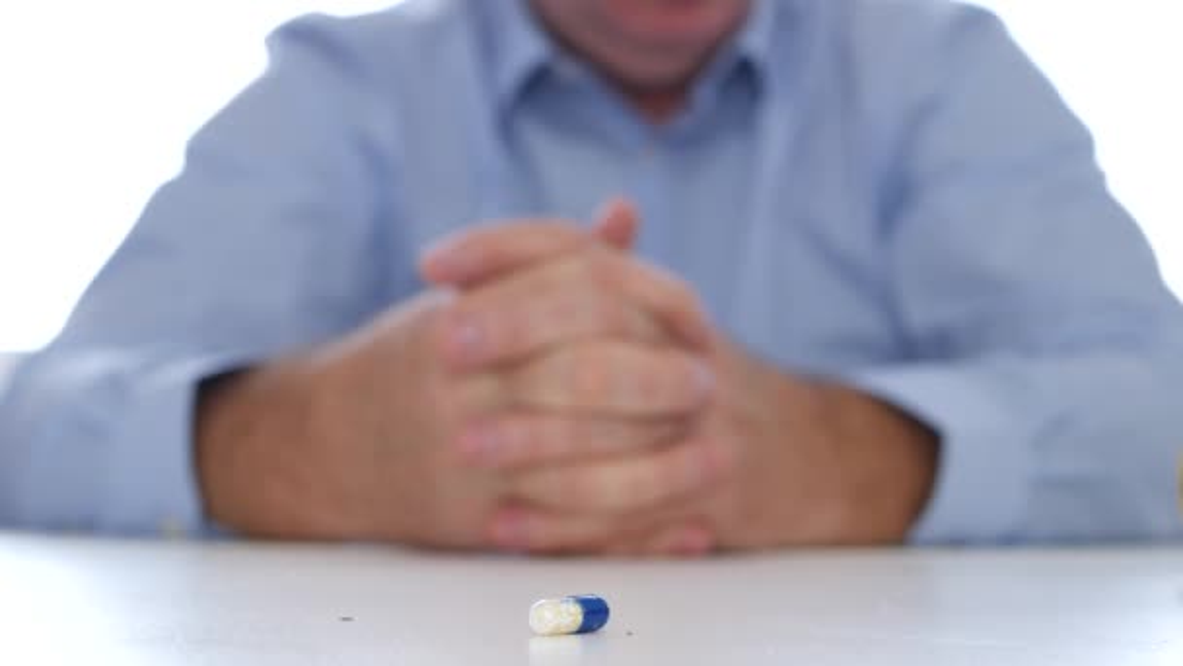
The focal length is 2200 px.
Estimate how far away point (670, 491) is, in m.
0.72
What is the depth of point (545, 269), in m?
0.74
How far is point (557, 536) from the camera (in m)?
0.71
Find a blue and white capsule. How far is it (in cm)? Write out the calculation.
Pixel: (569, 616)
Edge pixels: (530, 620), (608, 610)
Size in the image = sqrt((608 - 530)**2 + (620 - 610)**2) = 79 px
Real size ~ 1.8 cm
Distance = focal length * real size / size in the image = 2200 * 1.8 / 79 = 50.1 cm
